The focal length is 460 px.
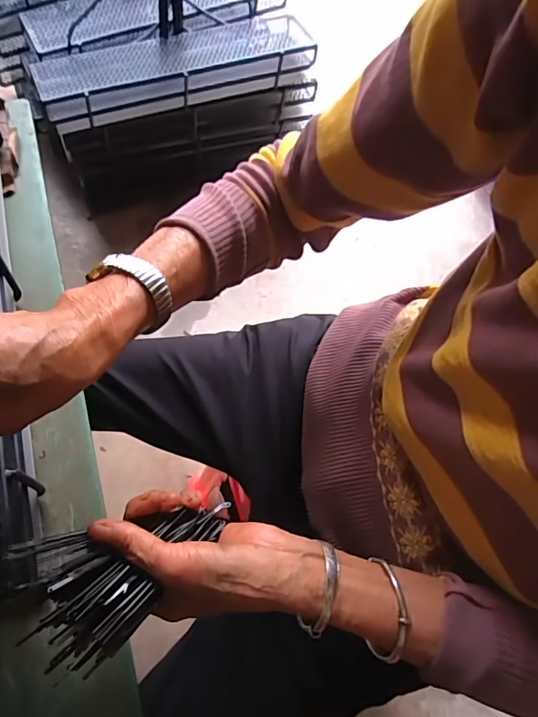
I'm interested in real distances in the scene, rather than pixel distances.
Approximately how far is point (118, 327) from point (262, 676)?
39.5 cm

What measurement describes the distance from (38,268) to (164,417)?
0.22 m

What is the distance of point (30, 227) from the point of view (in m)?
0.52

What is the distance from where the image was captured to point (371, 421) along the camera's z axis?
380mm

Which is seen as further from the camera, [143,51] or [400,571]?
[143,51]

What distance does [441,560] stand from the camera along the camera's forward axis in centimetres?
33.1

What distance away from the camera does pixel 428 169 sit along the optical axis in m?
0.30

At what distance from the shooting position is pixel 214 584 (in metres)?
0.24

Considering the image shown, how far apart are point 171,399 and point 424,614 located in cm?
38.1

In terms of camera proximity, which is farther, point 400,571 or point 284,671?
point 284,671

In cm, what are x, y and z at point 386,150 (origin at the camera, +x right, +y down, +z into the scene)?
(6.2, -11.1, 30.3)

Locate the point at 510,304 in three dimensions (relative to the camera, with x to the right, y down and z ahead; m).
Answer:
(0.110, -0.020, 0.246)

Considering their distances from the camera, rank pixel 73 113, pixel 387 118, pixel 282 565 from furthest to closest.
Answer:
pixel 73 113 → pixel 387 118 → pixel 282 565

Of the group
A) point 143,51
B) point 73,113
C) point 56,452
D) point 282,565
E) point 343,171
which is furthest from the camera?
point 143,51

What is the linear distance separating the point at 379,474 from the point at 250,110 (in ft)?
3.63

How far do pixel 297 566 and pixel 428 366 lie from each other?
14.5 centimetres

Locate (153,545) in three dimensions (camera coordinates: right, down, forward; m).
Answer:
(-0.071, 0.117, 0.257)

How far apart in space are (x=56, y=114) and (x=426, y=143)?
979 millimetres

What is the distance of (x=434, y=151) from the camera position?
28.8 cm

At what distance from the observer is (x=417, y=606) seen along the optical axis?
273mm

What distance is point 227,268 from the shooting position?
35.6 centimetres

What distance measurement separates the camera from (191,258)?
0.32 meters

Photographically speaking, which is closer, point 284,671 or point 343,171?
point 343,171
